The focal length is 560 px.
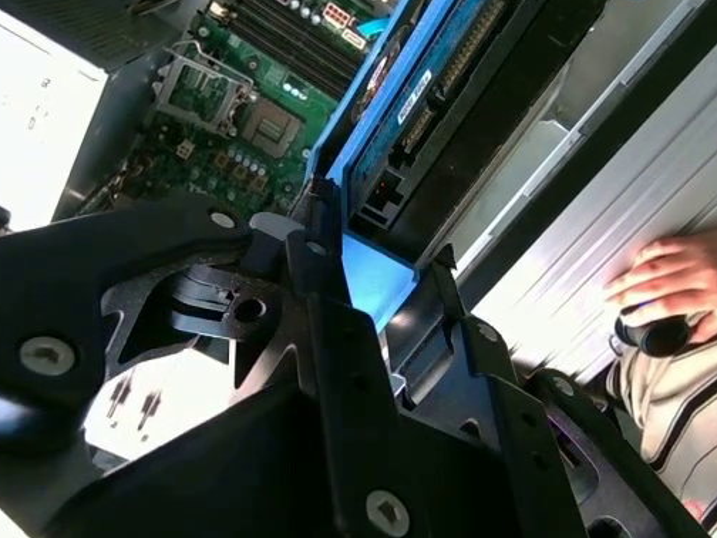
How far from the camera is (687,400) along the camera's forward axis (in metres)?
0.706

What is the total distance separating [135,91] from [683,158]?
1.484ft

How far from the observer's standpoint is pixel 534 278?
0.558 metres

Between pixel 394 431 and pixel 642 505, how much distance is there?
0.051 metres

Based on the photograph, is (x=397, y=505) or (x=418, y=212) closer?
(x=397, y=505)

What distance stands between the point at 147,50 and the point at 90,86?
7.2 centimetres

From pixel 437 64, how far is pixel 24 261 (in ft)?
0.317

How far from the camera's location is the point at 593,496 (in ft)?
0.341

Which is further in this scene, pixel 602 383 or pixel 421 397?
pixel 602 383

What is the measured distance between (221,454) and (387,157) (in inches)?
3.61

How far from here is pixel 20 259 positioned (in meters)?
0.075

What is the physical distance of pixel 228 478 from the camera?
0.215 ft

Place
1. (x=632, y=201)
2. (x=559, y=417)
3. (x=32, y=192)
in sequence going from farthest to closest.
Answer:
(x=632, y=201)
(x=32, y=192)
(x=559, y=417)

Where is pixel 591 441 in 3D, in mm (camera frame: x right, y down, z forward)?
(44, 33, 108)

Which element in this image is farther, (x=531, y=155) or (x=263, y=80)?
(x=263, y=80)

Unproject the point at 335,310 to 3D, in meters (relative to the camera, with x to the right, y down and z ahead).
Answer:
(-0.004, 0.007, 0.095)

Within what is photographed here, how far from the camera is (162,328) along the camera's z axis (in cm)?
10.2

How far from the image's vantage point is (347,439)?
0.233ft

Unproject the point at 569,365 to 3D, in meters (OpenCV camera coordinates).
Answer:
(0.227, 0.104, 0.610)

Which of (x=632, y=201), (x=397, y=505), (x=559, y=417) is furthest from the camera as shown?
(x=632, y=201)

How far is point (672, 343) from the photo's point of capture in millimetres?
534

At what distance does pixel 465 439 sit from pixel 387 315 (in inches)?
2.54

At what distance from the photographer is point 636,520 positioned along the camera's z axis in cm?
9.5
